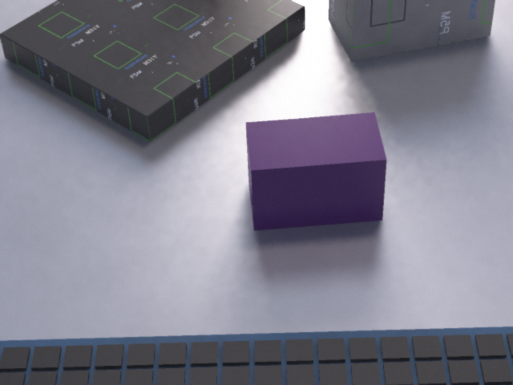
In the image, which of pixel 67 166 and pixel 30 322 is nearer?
pixel 30 322

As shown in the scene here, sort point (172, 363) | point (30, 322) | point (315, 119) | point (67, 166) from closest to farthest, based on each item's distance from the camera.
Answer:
point (172, 363) → point (30, 322) → point (315, 119) → point (67, 166)

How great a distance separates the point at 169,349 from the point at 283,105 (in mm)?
261

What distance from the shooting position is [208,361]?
63.7 cm

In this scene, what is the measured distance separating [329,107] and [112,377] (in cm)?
30.2

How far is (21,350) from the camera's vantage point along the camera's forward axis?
0.648m

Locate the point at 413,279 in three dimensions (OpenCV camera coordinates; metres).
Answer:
(0.102, 0.057, 0.701)

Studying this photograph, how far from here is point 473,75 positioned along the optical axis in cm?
85.6

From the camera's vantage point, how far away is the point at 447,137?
802mm

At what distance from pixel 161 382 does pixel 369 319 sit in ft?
0.460

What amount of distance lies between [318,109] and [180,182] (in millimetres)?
130

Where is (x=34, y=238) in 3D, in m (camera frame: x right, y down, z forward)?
(-0.153, 0.032, 0.740)

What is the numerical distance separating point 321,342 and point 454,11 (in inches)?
13.57

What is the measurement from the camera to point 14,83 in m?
0.868

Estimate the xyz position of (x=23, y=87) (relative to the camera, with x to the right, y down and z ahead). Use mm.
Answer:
(-187, -84, 864)

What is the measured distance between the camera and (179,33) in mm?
868

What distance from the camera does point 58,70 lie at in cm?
84.3

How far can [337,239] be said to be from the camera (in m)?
0.730

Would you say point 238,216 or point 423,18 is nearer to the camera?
point 238,216

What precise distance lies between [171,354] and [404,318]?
0.492 feet

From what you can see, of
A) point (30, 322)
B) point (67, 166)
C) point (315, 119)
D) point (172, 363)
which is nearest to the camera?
point (172, 363)

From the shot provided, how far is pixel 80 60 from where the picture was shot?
84.5cm

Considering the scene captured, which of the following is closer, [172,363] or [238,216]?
[172,363]
